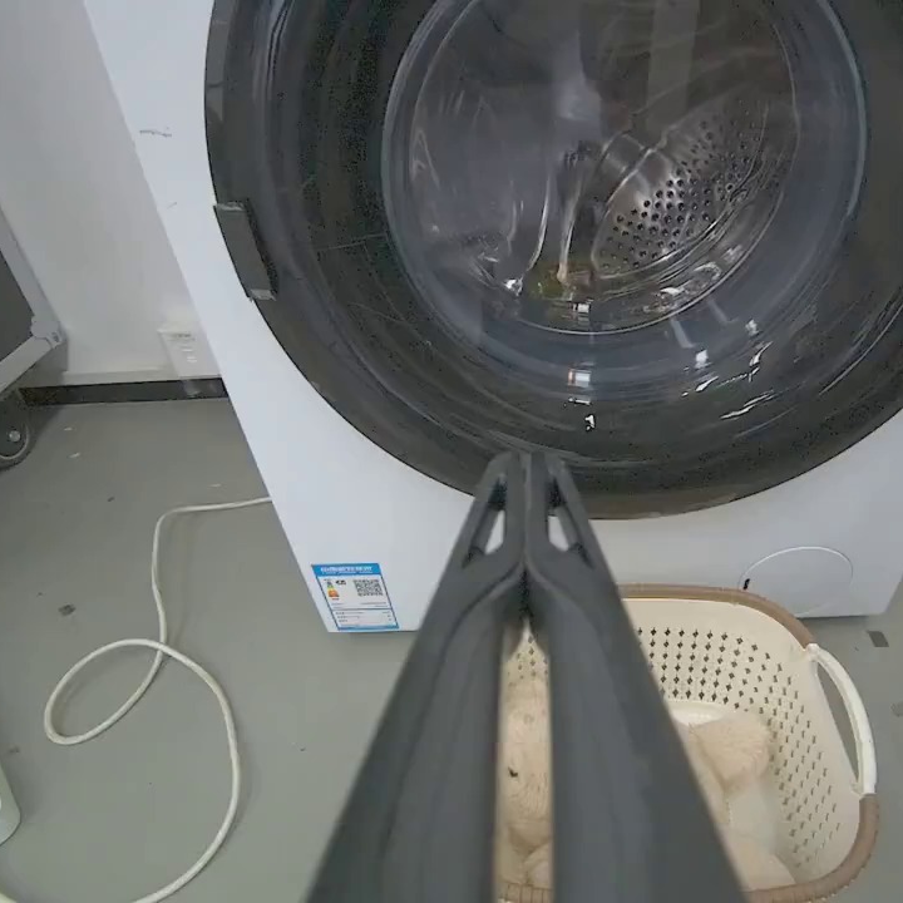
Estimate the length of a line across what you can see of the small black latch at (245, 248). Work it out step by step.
Real span ~ 6.2 cm
Opposite edges: (227, 202), (266, 300)
Span in pixels = sqrt((266 - 227)**2 + (300 - 202)**2) = 105 px
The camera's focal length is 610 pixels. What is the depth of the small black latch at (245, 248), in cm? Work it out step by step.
Distance = focal length * real span / span in pixels = 610 * 6.2 / 105 = 36.0 cm
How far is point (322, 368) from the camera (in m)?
0.43
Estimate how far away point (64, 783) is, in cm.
58.6
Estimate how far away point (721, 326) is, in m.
0.48
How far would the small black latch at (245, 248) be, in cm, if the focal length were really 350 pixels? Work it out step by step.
Distance = focal length * real span / span in pixels = 350 * 6.2 / 105 = 20.7 cm
